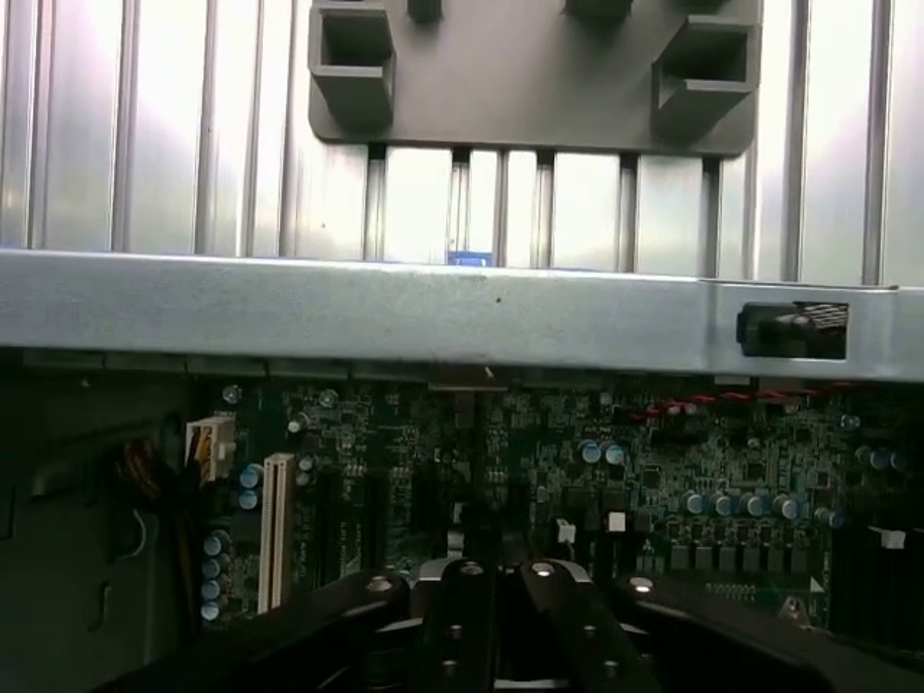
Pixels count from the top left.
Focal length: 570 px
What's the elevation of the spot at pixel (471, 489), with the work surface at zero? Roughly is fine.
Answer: Its height is 2 cm.
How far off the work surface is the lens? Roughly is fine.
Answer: It's 27 cm up.
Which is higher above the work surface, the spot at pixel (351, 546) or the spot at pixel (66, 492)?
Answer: The spot at pixel (66, 492) is higher.
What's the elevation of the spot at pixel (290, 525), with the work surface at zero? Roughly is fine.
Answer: Its height is 3 cm.
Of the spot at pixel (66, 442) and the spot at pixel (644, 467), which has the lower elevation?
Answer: The spot at pixel (644, 467) is lower.
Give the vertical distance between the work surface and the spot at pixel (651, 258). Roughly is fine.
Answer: It's 0 cm up.
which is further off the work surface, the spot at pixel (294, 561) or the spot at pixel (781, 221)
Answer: It's the spot at pixel (294, 561).
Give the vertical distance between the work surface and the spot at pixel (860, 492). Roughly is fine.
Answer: Its height is 2 cm.
